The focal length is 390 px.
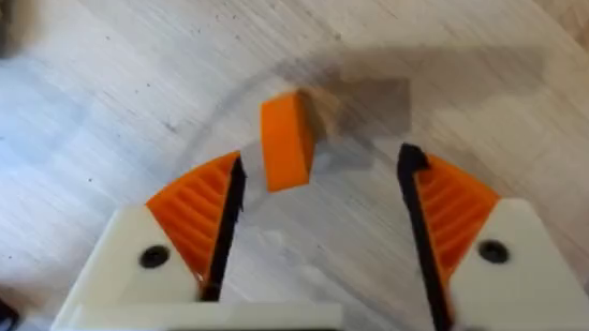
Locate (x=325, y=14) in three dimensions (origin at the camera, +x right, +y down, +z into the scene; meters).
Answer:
(0.021, -0.101, 0.259)

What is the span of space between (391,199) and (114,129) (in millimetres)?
202

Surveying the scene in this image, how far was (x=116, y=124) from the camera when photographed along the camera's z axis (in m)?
0.28

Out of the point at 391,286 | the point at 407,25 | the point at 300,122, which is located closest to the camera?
the point at 300,122

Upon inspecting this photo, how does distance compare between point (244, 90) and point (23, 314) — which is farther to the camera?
point (23, 314)

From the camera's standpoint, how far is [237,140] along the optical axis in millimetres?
279

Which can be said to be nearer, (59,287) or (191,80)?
(191,80)

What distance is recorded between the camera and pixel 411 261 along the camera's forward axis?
0.29m

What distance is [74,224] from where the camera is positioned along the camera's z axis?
0.30 metres

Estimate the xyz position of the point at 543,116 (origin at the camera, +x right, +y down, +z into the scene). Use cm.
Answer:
(17.1, -3.4, 26.1)

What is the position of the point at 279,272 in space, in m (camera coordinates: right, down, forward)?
(-0.011, 0.080, 0.295)

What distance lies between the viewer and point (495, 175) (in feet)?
0.89

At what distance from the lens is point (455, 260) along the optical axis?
15.0cm

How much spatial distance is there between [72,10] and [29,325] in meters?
0.24

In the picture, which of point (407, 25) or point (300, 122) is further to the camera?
point (407, 25)

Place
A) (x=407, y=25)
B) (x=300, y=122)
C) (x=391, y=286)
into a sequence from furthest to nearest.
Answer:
(x=391, y=286) > (x=407, y=25) > (x=300, y=122)

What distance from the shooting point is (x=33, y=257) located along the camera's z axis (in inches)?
12.01

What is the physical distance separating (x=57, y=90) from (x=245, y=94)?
131 millimetres

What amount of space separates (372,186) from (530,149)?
11.2 cm

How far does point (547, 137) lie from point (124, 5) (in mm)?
302

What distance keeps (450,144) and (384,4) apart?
105 millimetres

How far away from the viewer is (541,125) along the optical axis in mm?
263

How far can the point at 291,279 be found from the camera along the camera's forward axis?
29.5cm
